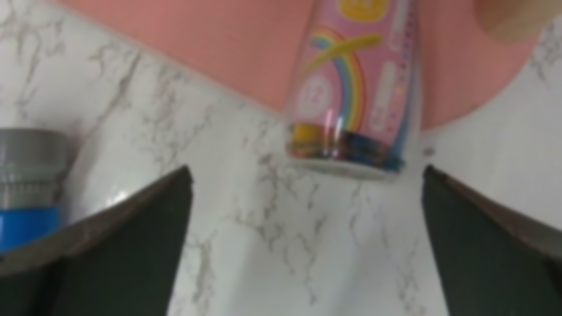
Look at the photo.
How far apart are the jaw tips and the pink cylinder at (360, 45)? Roughly 2.0 inches.
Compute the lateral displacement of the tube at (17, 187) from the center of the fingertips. Left 4.6 inches.
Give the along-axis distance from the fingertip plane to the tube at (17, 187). Roughly 0.4 inches.
